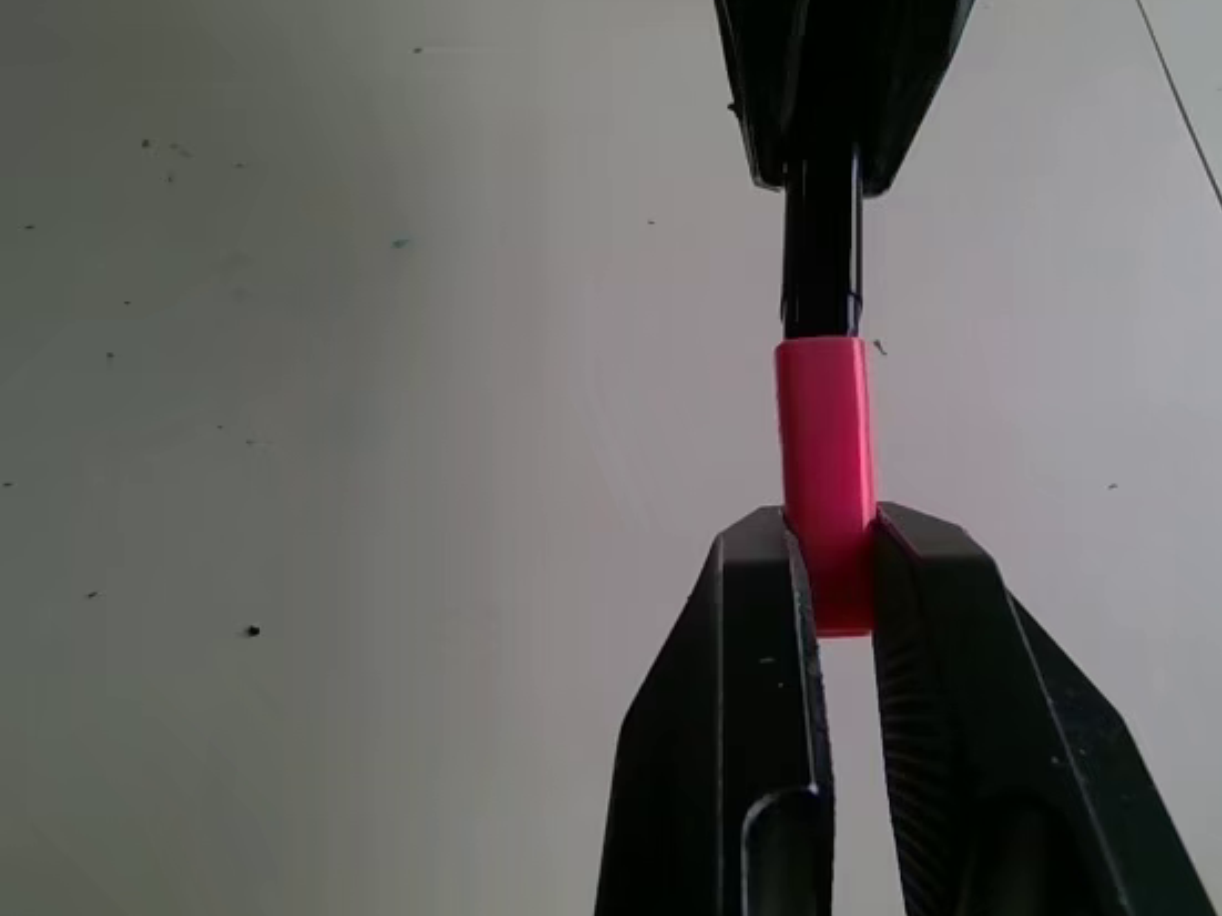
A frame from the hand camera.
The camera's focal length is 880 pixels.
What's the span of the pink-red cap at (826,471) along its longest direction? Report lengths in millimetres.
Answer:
33 mm
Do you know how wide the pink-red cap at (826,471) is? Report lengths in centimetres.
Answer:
1.0 cm
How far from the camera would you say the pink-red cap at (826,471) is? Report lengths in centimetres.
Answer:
9.7 cm
